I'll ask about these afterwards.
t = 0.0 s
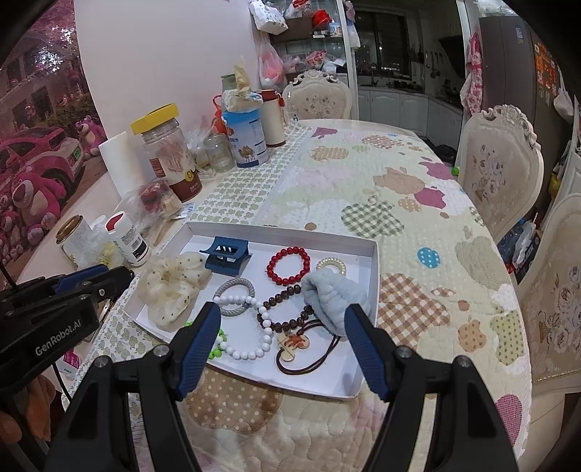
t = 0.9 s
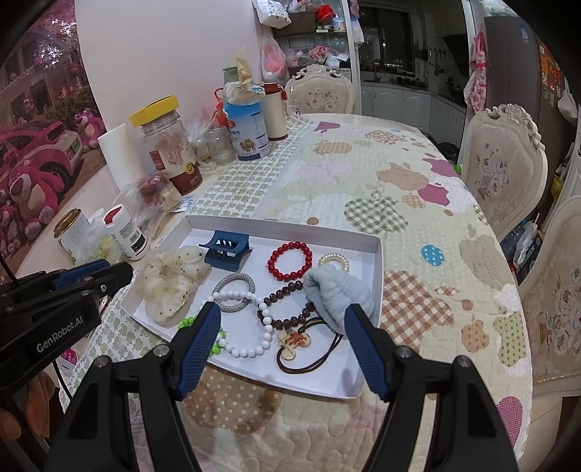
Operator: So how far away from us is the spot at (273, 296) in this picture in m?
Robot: The spot at (273, 296) sits about 0.270 meters away.
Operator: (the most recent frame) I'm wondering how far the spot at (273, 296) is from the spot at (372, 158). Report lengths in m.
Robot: Roughly 0.448 meters in a straight line.
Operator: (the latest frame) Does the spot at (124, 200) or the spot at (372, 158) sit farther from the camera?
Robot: the spot at (372, 158)
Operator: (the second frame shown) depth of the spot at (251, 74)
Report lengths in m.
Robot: Somewhere near 0.401 meters.
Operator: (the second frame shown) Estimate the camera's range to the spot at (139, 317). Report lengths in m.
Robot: Close to 0.284 meters.
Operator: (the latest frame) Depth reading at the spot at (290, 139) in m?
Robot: I'd say 0.667 meters.
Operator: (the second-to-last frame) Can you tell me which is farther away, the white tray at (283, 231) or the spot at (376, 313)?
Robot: The white tray at (283, 231).
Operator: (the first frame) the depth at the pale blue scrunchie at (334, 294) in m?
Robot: Close to 0.236 meters.
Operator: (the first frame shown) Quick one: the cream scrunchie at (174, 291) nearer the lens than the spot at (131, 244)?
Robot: yes
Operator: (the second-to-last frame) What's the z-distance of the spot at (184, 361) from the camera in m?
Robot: The depth is 0.073 meters.
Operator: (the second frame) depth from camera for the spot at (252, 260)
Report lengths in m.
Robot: 0.327 meters, roughly.
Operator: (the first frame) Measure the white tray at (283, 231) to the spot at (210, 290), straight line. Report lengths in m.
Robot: approx 0.142 meters
